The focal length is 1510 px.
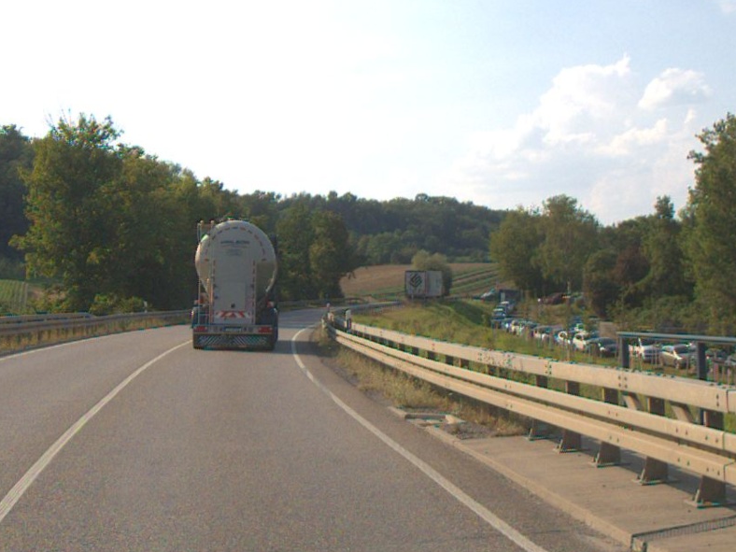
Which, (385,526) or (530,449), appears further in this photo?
(530,449)

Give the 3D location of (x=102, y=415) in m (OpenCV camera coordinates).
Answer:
(-3.48, 1.74, 19.52)

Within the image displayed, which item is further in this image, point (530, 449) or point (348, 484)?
point (530, 449)

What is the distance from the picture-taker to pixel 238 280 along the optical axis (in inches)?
1775

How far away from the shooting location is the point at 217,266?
45.1 m

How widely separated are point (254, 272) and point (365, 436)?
27.7m

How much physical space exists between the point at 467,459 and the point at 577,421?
1.89 meters

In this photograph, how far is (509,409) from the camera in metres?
18.1

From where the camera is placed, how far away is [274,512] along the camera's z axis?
11.2m

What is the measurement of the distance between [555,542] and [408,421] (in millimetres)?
9838

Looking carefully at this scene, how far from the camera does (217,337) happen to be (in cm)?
4487

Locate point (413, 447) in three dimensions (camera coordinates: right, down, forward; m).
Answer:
(0.47, 1.76, 16.32)

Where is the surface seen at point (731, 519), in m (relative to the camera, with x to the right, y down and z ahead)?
(2.39, 1.54, 10.33)

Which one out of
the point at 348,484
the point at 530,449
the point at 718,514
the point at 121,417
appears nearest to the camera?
the point at 718,514

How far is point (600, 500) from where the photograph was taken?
1153cm

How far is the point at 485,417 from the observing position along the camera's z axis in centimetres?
1884

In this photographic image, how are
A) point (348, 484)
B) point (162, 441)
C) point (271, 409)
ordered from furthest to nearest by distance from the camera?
point (271, 409) > point (162, 441) > point (348, 484)

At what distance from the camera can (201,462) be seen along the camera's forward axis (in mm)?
14257

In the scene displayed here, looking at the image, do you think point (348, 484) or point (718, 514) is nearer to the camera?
point (718, 514)

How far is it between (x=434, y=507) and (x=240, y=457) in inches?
146

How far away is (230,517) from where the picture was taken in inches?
429

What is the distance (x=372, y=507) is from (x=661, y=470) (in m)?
2.40

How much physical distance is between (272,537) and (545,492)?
3.31m
